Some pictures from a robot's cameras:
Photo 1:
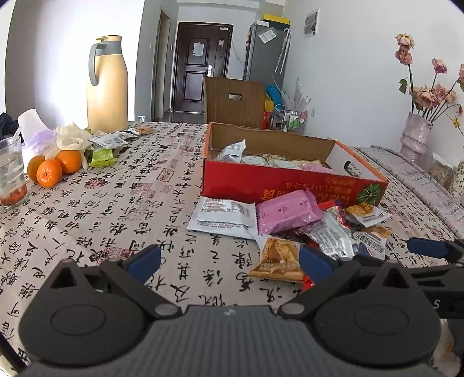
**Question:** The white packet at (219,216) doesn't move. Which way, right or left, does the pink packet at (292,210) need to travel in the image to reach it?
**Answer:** left

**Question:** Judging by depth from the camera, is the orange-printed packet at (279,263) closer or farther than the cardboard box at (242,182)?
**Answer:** closer

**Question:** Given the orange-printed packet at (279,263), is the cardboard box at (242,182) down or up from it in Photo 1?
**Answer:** up

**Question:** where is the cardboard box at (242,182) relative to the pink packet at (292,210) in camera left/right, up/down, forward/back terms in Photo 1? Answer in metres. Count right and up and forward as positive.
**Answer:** (-0.061, 0.036, 0.034)

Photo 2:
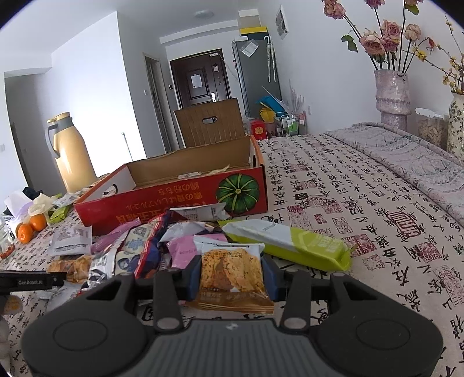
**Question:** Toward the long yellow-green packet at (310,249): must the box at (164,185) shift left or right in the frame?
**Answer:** right

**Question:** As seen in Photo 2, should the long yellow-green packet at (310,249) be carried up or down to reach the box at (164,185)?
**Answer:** up

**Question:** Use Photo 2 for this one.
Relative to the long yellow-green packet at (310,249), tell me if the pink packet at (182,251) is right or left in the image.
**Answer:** left

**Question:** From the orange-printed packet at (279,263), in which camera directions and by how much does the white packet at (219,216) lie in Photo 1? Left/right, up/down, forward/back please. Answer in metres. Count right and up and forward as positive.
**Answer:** (-0.060, 0.038, 0.074)

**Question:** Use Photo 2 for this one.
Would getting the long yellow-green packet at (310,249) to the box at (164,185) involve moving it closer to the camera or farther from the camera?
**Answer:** farther

